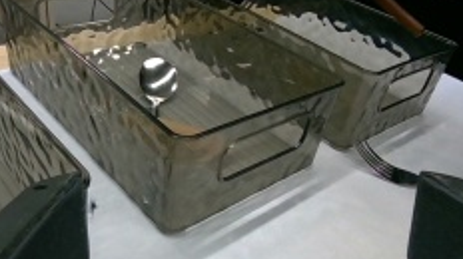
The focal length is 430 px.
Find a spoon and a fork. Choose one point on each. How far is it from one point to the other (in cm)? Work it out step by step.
Spoon: at (158, 72), depth ≈ 38.8 cm
Fork: at (400, 176), depth ≈ 35.3 cm
Gap in the image plane ≈ 22.1 cm
Depth gap = 38.8 - 35.3 = 3.5 cm
Distance = √(gap in the image plane² + depth gap²) = √(22.1² + 3.5²) = 22.4 cm
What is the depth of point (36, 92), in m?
0.36
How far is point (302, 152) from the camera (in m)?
0.33
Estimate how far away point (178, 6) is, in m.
0.43
